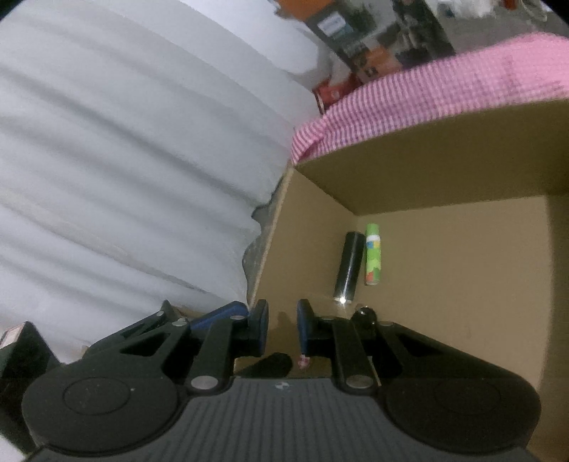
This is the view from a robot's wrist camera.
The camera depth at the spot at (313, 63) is 127.2 cm.
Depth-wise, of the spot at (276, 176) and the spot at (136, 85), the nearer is the spot at (136, 85).
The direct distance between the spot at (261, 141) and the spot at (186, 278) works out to 76.4 cm.
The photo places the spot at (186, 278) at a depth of 108.7 cm.
